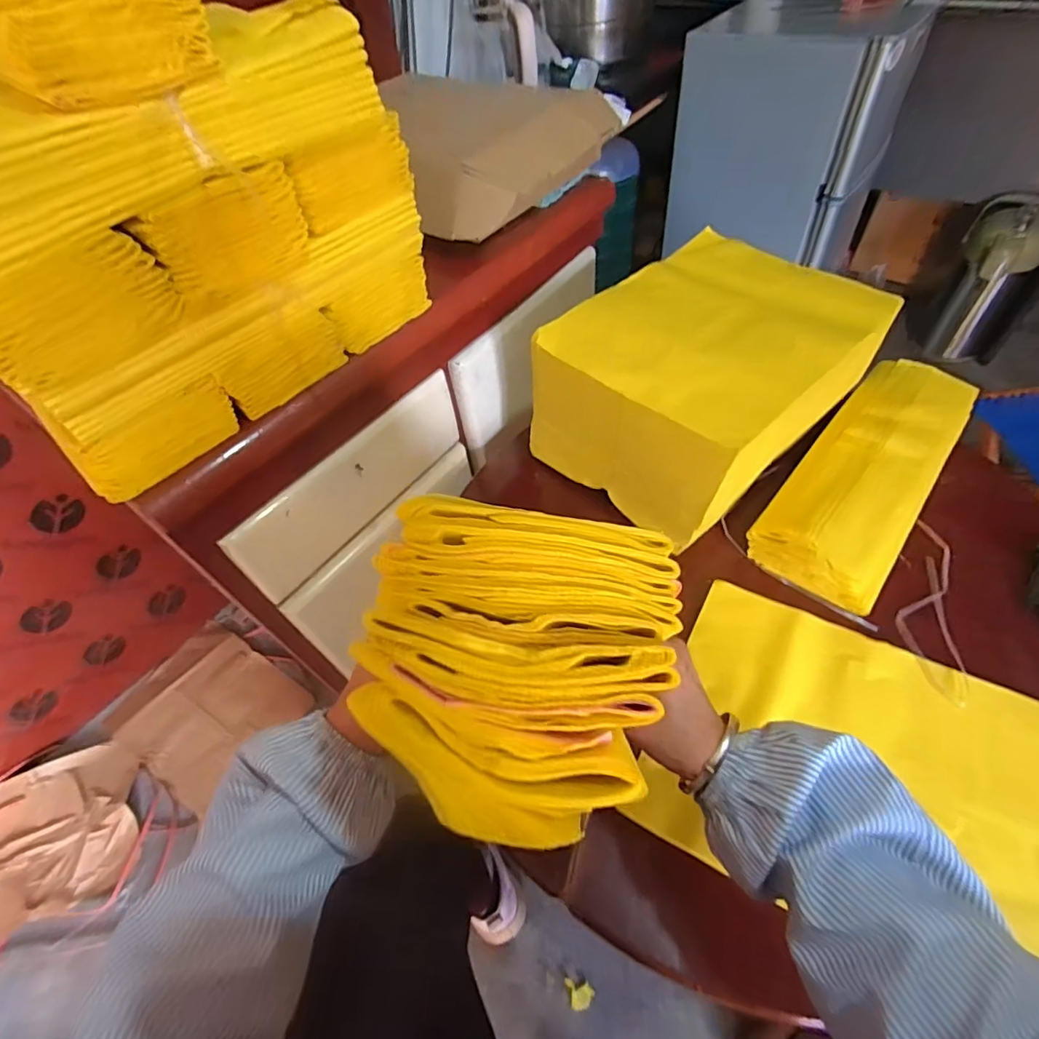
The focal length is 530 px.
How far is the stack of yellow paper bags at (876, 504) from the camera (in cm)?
64.6
